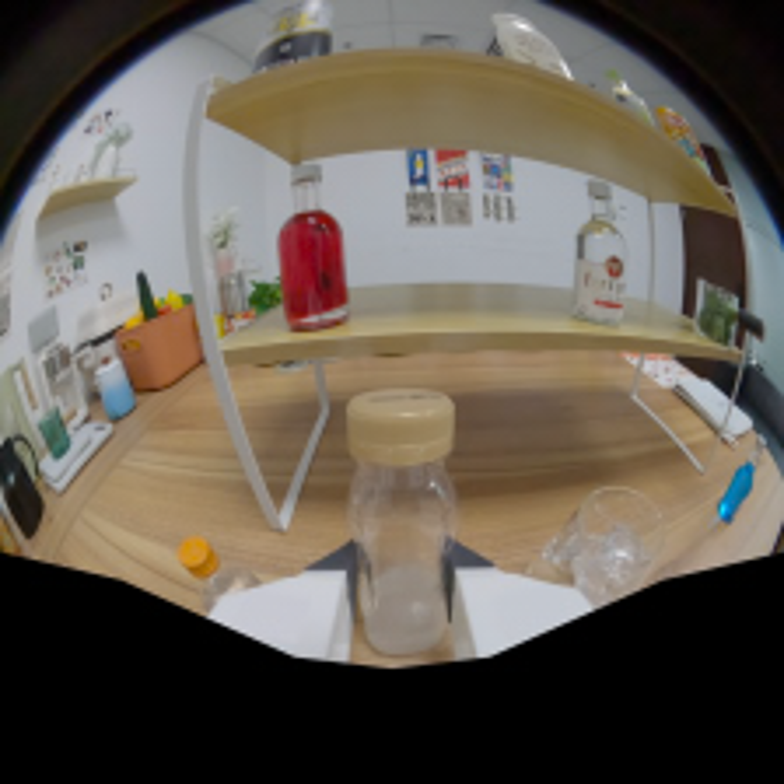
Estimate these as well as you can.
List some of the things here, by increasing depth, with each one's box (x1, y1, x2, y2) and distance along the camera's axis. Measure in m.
bottle with orange cap: [178, 536, 259, 612]; 0.110 m
clear glass cup: [542, 486, 665, 606]; 0.131 m
clear glass liquor bottle: [574, 178, 626, 326]; 0.145 m
red liquid bottle: [280, 164, 350, 332]; 0.152 m
orange basket: [116, 304, 203, 392]; 0.476 m

